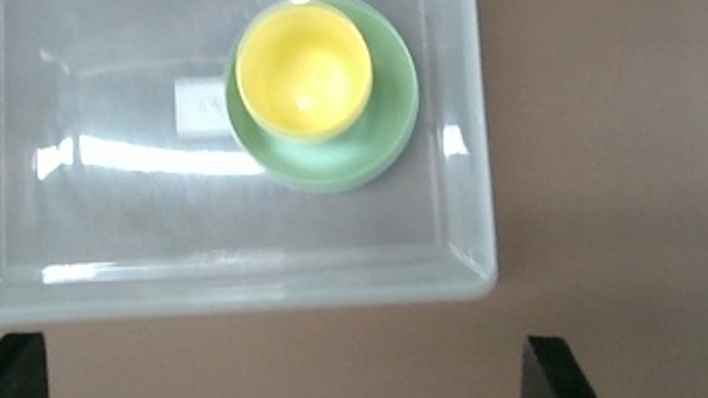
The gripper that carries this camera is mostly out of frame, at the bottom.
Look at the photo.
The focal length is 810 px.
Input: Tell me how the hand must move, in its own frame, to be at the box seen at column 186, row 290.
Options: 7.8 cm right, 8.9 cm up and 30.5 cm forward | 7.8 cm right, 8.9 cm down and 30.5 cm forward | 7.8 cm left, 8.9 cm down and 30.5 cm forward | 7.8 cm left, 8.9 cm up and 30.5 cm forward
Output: 7.8 cm left, 8.9 cm down and 30.5 cm forward
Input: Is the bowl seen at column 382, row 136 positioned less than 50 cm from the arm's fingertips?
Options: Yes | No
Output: Yes
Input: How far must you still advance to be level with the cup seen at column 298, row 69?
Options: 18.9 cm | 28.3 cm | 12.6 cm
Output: 28.3 cm
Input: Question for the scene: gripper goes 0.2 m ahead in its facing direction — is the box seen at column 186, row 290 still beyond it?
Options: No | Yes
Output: Yes
